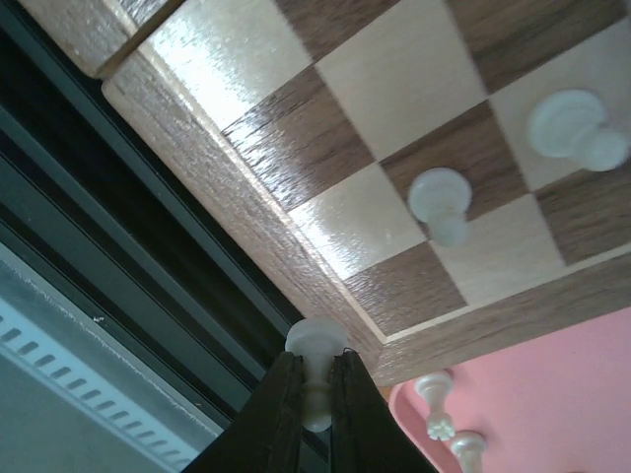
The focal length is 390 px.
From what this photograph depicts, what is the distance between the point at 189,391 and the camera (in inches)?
8.42

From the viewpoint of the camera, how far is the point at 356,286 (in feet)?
0.421

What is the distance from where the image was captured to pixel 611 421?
18.3 cm

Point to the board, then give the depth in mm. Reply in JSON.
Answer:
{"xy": [246, 187], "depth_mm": 112}

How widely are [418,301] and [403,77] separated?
0.235ft

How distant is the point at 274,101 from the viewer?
0.098 metres

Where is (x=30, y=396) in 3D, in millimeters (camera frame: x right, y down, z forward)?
(-175, 98, 234)

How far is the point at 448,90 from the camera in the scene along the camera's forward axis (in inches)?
3.63

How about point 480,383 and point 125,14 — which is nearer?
point 125,14

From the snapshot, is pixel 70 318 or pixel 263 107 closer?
pixel 263 107

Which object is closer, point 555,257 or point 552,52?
point 552,52

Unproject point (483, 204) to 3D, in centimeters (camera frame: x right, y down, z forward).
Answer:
(4.7, -0.9, 10.8)

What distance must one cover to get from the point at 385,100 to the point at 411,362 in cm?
9.8

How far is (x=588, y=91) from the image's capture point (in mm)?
89

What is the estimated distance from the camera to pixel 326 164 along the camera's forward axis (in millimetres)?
106

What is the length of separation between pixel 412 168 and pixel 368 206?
1.7 cm

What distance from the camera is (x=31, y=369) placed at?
0.219 m

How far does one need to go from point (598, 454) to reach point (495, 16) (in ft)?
0.739
